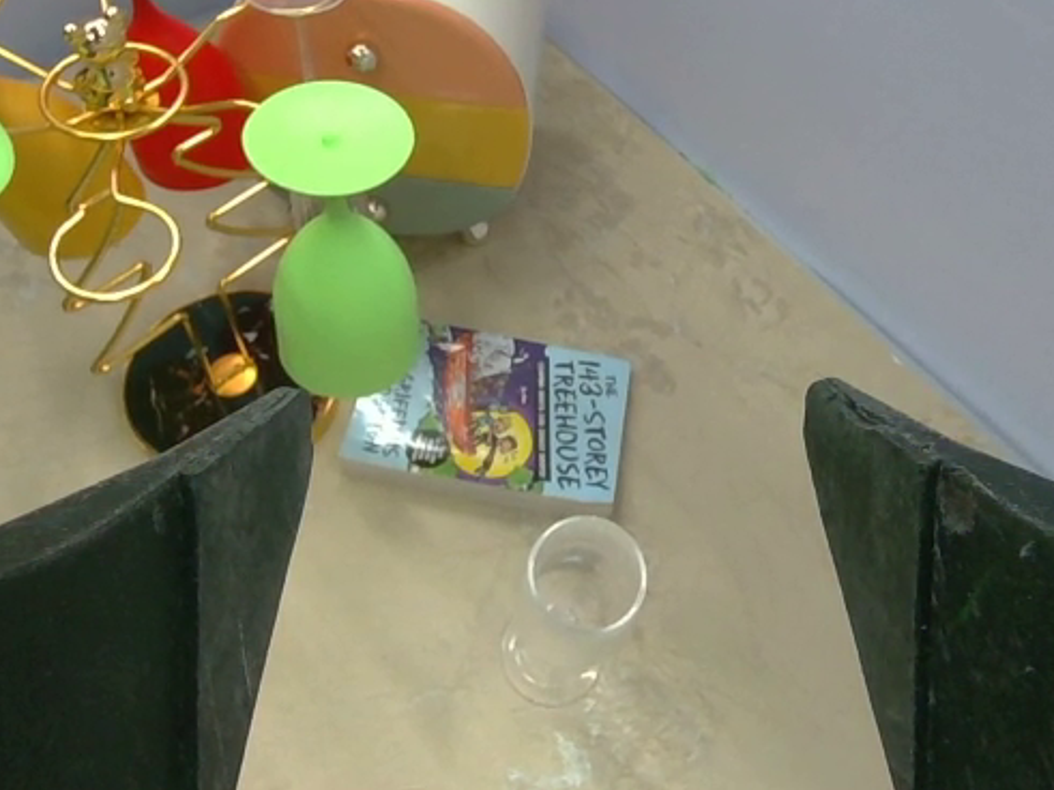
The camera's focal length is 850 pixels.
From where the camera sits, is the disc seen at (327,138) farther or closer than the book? Closer
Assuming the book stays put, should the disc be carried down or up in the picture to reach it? Down
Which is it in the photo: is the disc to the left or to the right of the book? Left
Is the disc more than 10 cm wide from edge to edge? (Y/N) N
